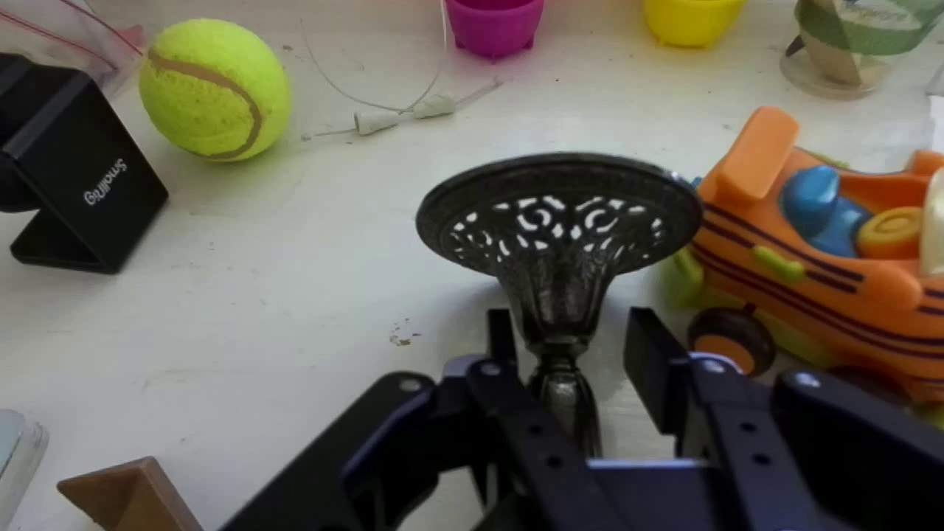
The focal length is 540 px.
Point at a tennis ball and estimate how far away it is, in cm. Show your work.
Pixel: (213, 89)
Edges: (186, 151), (247, 29)
Size in pixels = √((247 - 186)² + (151 - 29)²) = 136 px
Physical size ≈ 6.2 cm
Distance = focal length · physical size / size in pixels = 540 · 6.2 / 136 = 24.6 cm
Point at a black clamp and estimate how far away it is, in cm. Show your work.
Pixel: (89, 176)
Edges: (84, 72), (84, 271)
Size in pixels = 271 - 72 = 199 px
Physical size ≈ 8.2 cm
Distance = focal length · physical size / size in pixels = 540 · 8.2 / 199 = 22.3 cm
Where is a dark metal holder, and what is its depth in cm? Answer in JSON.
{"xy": [558, 295], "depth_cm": 16.0}
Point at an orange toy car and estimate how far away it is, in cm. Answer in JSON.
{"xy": [826, 273], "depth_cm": 17.1}
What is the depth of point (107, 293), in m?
0.229
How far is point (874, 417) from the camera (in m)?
0.106
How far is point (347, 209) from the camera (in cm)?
25.5
